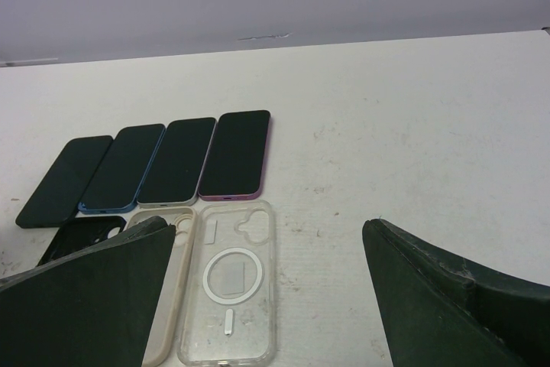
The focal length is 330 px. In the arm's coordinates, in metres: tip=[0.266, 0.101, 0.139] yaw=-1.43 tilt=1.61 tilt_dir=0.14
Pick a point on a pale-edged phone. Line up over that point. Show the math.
Pale-edged phone: pixel (177, 161)
Spot straight below the gripper: (296, 331)
Offset right in the image ~ -0.135 m
Offset up in the image ~ 0.203 m
Image right, in the arm's axes = (cos(yaw), sin(yaw)) = (cos(-1.43), sin(-1.43)) = (0.140, -0.990)
Image up, in the arm's axes = (-sin(yaw), cos(yaw)) = (0.990, 0.140)
Move = offset right * image right + offset up * image up = -0.135 * (0.140, -0.990) + 0.203 * (0.990, 0.140) = (0.182, 0.162) m
Target = tip + move = (0.266, 0.101) + (0.182, 0.162) = (0.448, 0.263) m
Distance to move = sqrt(0.182**2 + 0.162**2) = 0.244 m
Lined up to begin with (within 0.02 m)? 0.244 >= 0.02, so no
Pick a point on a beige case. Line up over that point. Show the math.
Beige case: pixel (181, 290)
Spot straight below the gripper: (296, 331)
Offset right in the image ~ -0.100 m
Offset up in the image ~ 0.038 m
Image right, in the arm's axes = (cos(yaw), sin(yaw)) = (cos(-1.43), sin(-1.43)) = (0.140, -0.990)
Image up, in the arm's axes = (-sin(yaw), cos(yaw)) = (0.990, 0.140)
Move = offset right * image right + offset up * image up = -0.100 * (0.140, -0.990) + 0.038 * (0.990, 0.140) = (0.024, 0.104) m
Target = tip + move = (0.266, 0.101) + (0.024, 0.104) = (0.290, 0.205) m
Distance to move = sqrt(0.024**2 + 0.104**2) = 0.107 m
Lined up to begin with (within 0.02 m)? 0.107 >= 0.02, so no
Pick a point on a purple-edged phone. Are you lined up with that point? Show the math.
Purple-edged phone: pixel (235, 154)
Spot straight below the gripper: (296, 331)
Offset right in the image ~ -0.063 m
Offset up in the image ~ 0.205 m
Image right, in the arm's axes = (cos(yaw), sin(yaw)) = (cos(-1.43), sin(-1.43)) = (0.140, -0.990)
Image up, in the arm's axes = (-sin(yaw), cos(yaw)) = (0.990, 0.140)
Move = offset right * image right + offset up * image up = -0.063 * (0.140, -0.990) + 0.205 * (0.990, 0.140) = (0.194, 0.091) m
Target = tip + move = (0.266, 0.101) + (0.194, 0.091) = (0.460, 0.192) m
Distance to move = sqrt(0.194**2 + 0.091**2) = 0.214 m
Lined up (within 0.02 m)? 0.214 >= 0.02, so no
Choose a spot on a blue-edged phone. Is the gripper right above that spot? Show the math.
Blue-edged phone: pixel (121, 167)
Spot straight below the gripper: (296, 331)
Offset right in the image ~ -0.207 m
Offset up in the image ~ 0.202 m
Image right, in the arm's axes = (cos(yaw), sin(yaw)) = (cos(-1.43), sin(-1.43)) = (0.140, -0.990)
Image up, in the arm's axes = (-sin(yaw), cos(yaw)) = (0.990, 0.140)
Move = offset right * image right + offset up * image up = -0.207 * (0.140, -0.990) + 0.202 * (0.990, 0.140) = (0.171, 0.233) m
Target = tip + move = (0.266, 0.101) + (0.171, 0.233) = (0.437, 0.334) m
Distance to move = sqrt(0.171**2 + 0.233**2) = 0.289 m
Lined up (within 0.02 m)? 0.289 >= 0.02, so no
